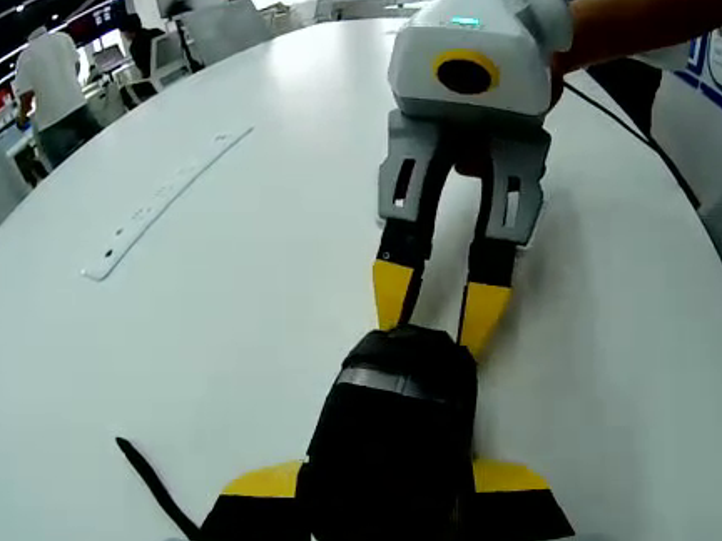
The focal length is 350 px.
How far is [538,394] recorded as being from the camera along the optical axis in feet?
0.54

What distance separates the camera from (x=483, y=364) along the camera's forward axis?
0.18m

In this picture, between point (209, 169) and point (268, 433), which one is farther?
point (209, 169)

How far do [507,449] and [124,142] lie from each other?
2.547 ft

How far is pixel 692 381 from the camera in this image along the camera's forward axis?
142 mm

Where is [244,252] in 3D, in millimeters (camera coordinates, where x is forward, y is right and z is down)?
(269, -92, -14)

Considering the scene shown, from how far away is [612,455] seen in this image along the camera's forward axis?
0.13 metres

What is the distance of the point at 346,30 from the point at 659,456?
1.45m

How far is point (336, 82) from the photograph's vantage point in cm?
57.0

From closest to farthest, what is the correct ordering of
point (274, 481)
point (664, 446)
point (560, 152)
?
1. point (274, 481)
2. point (664, 446)
3. point (560, 152)

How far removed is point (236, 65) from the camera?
0.88 m

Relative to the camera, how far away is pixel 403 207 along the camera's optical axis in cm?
18.0

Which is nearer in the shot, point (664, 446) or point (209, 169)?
point (664, 446)

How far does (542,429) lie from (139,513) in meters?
0.23

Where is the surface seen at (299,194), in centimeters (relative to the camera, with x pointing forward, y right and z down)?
(31.5, -5.6, -6.9)

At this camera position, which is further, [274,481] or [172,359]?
[172,359]

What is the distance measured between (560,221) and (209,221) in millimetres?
308

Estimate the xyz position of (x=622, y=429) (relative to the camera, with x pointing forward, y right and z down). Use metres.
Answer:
(0.137, 0.138, 0.085)

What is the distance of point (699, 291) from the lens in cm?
18.6

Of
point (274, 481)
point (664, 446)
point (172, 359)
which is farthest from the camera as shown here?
point (172, 359)

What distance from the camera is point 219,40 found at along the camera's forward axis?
1.18 metres

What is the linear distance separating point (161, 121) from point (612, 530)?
85.3 centimetres

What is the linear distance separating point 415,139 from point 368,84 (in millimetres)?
437
